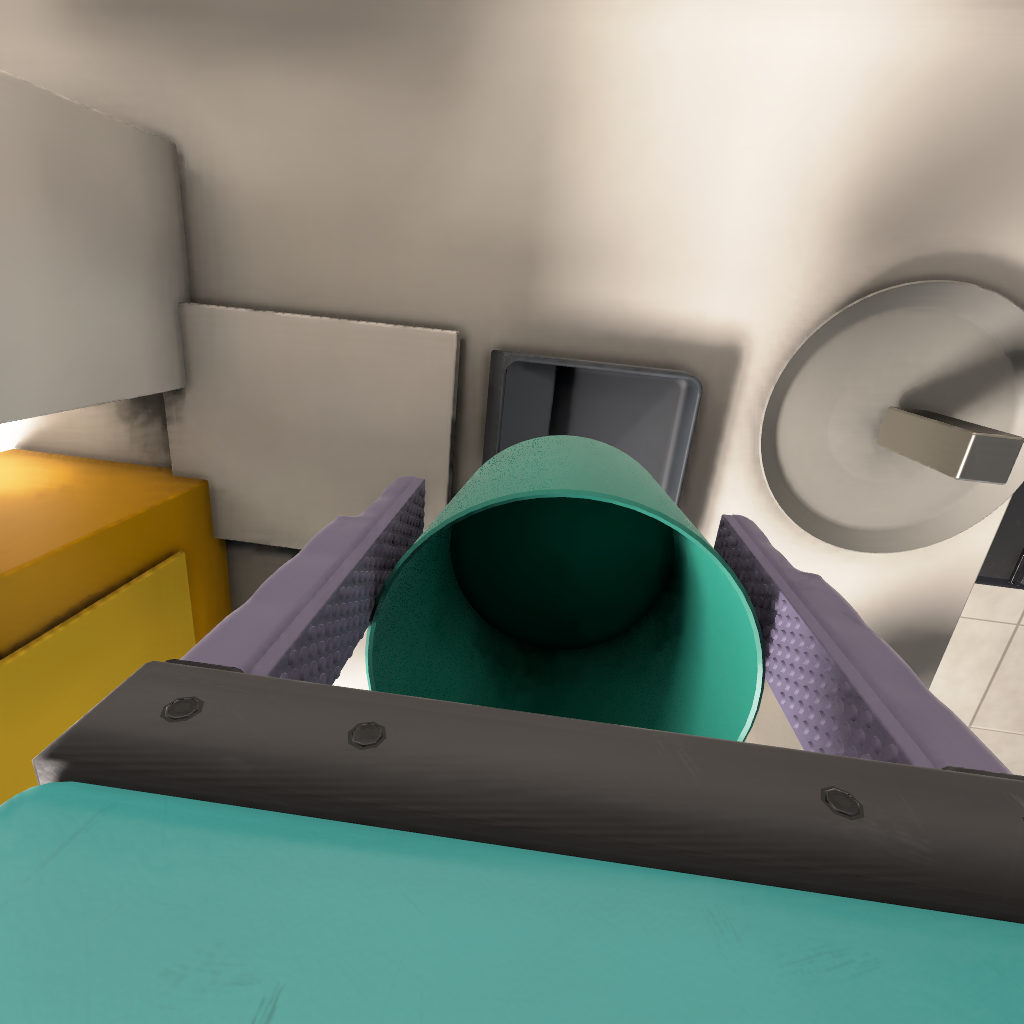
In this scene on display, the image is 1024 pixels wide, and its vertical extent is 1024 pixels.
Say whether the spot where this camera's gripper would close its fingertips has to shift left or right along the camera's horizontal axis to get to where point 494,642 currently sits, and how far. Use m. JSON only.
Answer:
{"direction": "left", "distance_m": 0.028}

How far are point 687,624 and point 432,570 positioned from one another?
0.325 ft

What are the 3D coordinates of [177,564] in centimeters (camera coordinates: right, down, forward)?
(-24.0, 3.8, 40.0)

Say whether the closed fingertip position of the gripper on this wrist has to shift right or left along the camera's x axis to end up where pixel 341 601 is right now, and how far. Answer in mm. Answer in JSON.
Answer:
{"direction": "left", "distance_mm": 60}

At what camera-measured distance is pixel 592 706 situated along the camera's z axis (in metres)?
0.218

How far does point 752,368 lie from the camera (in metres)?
0.382

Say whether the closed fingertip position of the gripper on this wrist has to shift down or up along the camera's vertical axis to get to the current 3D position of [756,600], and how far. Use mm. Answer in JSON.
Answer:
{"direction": "down", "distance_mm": 20}

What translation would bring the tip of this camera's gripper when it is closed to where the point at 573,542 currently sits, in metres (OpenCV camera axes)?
(0.006, 0.008, 0.031)

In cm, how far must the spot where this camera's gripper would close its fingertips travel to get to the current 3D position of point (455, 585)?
6.6

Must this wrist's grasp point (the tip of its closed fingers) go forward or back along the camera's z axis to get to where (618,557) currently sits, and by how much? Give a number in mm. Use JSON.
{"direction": "forward", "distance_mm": 32}

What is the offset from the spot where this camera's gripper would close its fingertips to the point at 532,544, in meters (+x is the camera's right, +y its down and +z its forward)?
(-0.012, 0.009, 0.033)

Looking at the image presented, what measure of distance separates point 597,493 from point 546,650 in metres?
0.137

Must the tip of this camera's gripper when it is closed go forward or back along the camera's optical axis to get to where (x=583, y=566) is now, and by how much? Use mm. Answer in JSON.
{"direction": "forward", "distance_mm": 34}

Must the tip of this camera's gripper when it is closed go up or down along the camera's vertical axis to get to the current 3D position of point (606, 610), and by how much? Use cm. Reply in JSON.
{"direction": "down", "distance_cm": 3.9}

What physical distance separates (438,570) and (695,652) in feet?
0.336

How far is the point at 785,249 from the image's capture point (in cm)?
35.6

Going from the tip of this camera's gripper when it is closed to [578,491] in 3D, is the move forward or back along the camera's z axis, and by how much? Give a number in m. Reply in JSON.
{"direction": "back", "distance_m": 0.070}

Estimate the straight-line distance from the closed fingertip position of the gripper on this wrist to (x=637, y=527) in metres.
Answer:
0.042

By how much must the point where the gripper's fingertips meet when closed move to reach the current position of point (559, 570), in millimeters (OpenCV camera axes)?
(0, 20, 36)

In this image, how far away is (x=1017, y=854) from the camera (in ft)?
0.206
